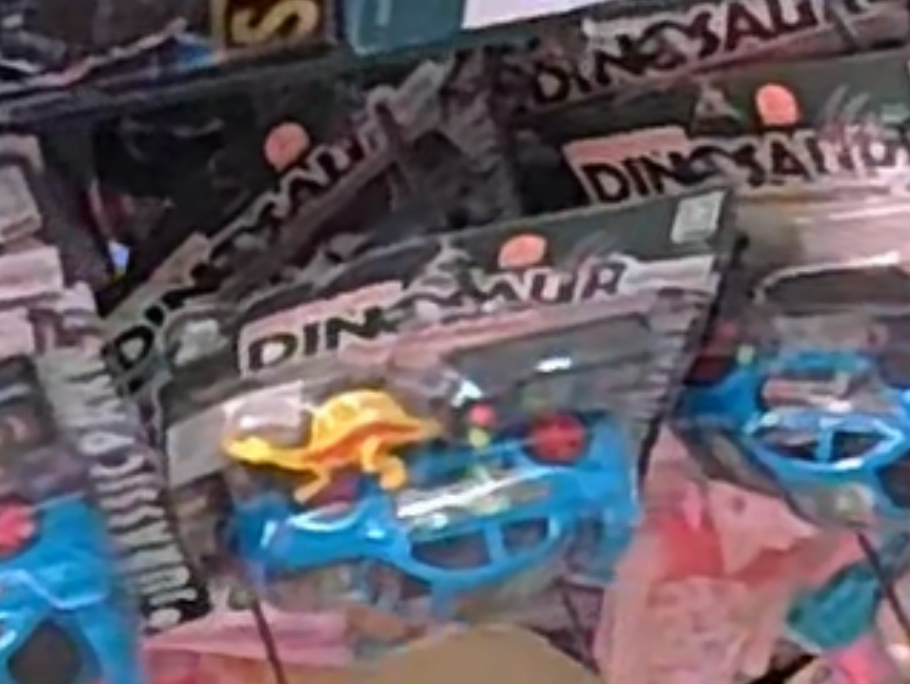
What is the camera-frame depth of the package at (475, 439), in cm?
65.3
